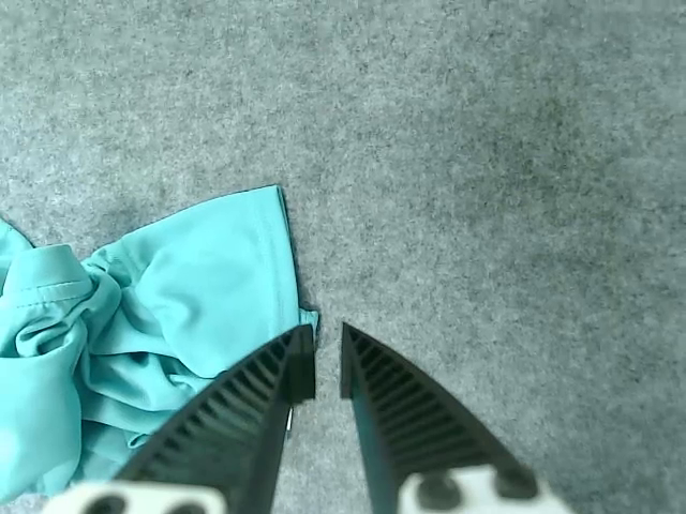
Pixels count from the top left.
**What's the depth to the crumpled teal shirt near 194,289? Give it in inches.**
10.6

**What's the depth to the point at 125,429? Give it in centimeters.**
26.8

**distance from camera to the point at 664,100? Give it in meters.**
0.250

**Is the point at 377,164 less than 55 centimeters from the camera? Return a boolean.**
true

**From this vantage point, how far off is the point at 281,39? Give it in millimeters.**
277

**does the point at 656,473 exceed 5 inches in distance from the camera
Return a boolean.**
true

